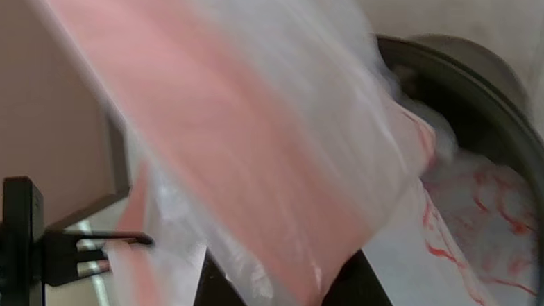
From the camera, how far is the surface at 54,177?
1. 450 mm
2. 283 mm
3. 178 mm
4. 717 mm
4

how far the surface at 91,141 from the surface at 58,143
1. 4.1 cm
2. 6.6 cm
2

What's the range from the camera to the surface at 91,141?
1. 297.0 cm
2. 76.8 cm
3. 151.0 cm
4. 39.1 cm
2

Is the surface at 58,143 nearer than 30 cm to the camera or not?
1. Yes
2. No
2

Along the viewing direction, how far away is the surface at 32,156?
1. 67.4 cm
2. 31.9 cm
1

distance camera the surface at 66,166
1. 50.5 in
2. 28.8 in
2

